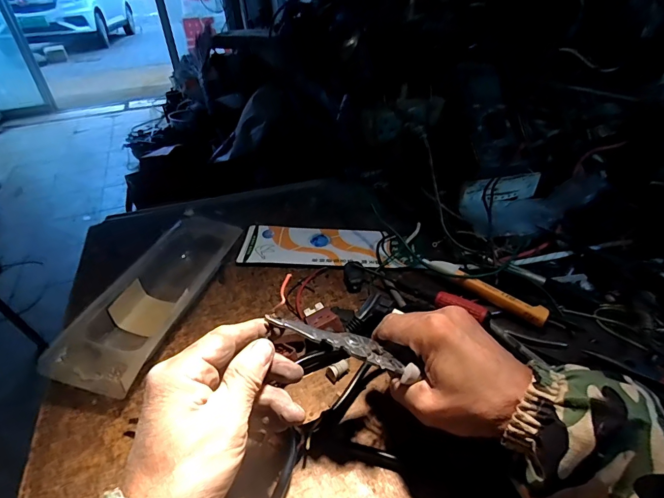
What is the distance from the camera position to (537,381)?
0.255 meters

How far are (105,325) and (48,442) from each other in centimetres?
11.2

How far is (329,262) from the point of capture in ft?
1.670

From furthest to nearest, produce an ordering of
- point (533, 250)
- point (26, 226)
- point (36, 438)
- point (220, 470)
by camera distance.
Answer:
point (26, 226) → point (533, 250) → point (36, 438) → point (220, 470)

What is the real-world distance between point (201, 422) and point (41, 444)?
0.214 metres

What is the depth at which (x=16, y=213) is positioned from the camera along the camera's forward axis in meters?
2.245

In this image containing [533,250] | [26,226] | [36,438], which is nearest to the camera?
[36,438]

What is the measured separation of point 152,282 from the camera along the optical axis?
0.484 metres

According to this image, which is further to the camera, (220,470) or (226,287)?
(226,287)

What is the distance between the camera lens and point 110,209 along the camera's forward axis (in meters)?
2.266

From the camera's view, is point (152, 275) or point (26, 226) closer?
point (152, 275)

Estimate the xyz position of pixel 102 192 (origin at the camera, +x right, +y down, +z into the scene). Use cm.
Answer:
(-141.3, -34.6, 242.5)

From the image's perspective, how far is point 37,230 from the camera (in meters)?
2.072

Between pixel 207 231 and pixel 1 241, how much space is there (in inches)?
84.35

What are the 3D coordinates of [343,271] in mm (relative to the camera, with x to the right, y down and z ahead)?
(15, 30, 499)

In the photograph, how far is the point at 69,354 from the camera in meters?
0.361

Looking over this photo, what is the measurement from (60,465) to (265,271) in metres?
0.272

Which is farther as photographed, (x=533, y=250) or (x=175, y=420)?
(x=533, y=250)

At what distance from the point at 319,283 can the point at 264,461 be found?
219 millimetres

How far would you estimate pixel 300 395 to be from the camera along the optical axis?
14.42 inches

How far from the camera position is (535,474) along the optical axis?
24.2 centimetres

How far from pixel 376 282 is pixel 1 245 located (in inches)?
90.26

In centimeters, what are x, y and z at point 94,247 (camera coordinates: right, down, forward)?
(-32.8, -0.2, 54.3)
